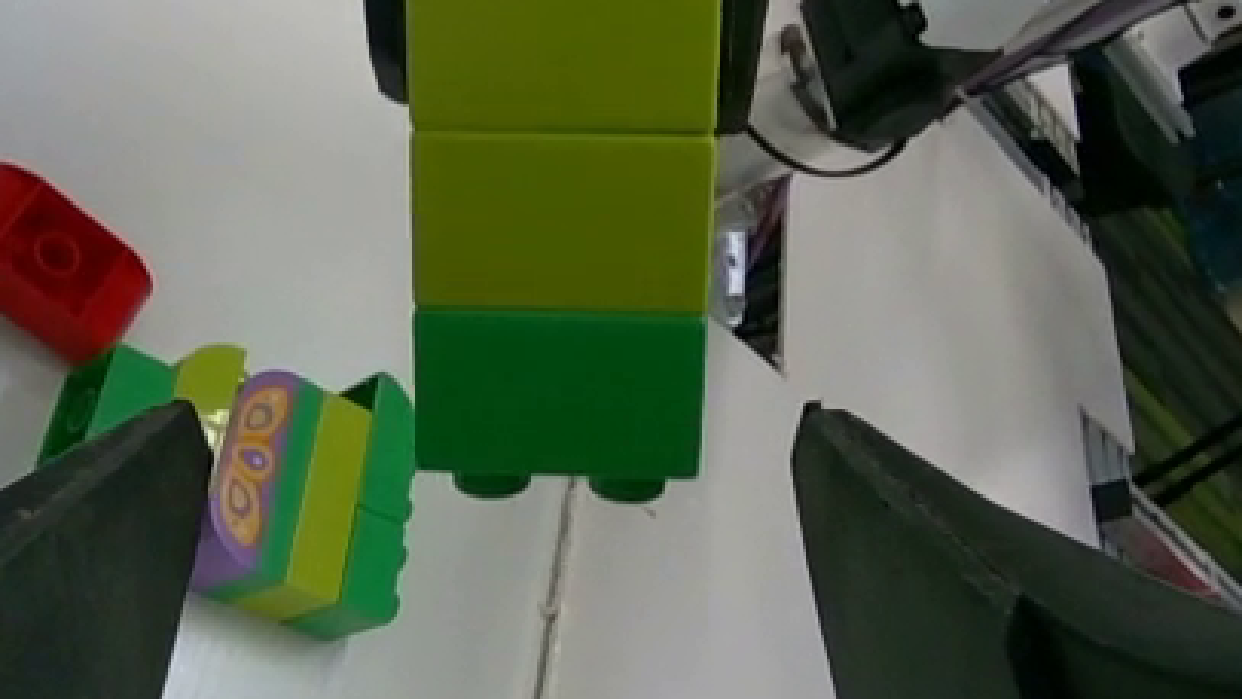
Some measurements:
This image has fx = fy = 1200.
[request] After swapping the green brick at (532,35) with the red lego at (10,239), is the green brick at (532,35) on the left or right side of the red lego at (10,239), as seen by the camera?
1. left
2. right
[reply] 1
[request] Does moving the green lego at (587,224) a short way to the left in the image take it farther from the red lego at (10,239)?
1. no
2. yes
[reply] 1
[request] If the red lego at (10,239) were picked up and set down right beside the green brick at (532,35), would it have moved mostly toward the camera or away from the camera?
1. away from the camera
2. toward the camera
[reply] 2
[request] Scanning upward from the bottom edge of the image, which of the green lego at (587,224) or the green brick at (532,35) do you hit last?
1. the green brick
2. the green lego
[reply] 1
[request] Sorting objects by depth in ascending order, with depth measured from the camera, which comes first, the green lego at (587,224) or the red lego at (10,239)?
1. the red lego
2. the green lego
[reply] 2
